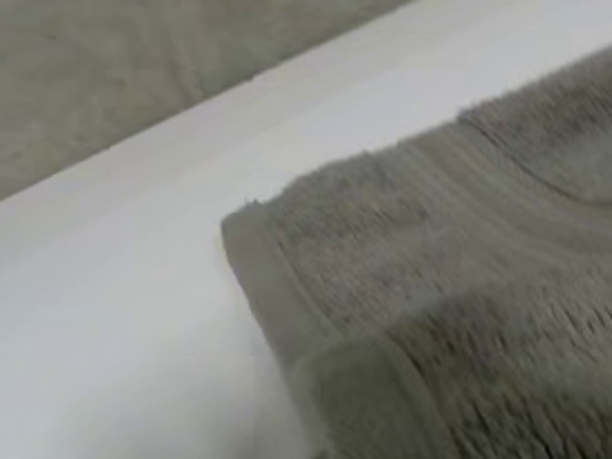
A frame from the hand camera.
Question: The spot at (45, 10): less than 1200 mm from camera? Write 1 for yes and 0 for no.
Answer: 1

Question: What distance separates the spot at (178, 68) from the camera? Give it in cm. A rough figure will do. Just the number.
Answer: 65

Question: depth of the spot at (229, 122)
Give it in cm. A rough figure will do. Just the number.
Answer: 58

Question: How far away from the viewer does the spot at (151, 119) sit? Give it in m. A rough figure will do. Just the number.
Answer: 0.65

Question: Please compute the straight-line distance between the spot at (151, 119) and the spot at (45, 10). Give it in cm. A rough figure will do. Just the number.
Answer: 10

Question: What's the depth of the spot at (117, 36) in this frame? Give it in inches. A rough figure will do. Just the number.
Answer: 25

